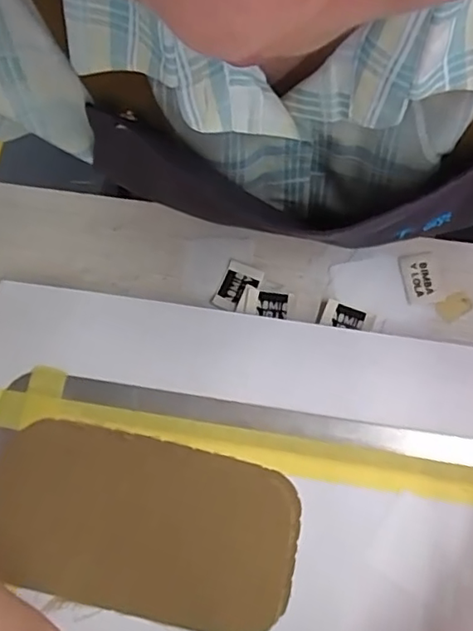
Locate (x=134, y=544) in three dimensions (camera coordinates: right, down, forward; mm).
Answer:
(-64, 143, 366)

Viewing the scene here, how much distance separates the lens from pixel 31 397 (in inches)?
15.19

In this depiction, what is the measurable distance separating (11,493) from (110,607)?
0.10m

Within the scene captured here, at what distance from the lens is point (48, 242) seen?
0.44 m

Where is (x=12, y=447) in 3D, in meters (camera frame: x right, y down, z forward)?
(-0.148, 0.086, 0.380)

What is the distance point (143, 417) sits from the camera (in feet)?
1.24

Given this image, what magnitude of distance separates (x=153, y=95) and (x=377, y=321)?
22.7 centimetres

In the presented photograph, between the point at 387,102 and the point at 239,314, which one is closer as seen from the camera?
the point at 387,102

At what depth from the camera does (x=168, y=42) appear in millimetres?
215

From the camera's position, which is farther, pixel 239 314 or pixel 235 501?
pixel 239 314

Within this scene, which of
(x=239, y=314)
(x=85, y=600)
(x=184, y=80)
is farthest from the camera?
(x=239, y=314)

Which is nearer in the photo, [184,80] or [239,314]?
[184,80]

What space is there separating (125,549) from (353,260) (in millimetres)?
251

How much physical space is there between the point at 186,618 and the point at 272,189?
10.48 inches

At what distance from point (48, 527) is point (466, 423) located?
0.28 meters

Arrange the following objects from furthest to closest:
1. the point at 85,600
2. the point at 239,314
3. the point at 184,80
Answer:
1. the point at 239,314
2. the point at 85,600
3. the point at 184,80

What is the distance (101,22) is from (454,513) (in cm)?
33.5

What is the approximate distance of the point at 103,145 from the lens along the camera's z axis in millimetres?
300

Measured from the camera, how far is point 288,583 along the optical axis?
354mm

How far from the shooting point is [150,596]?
1.167 ft

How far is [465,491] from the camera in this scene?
1.187 feet

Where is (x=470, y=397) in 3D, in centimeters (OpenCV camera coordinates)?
(16.0, 5.5, 39.3)

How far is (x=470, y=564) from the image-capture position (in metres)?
0.35
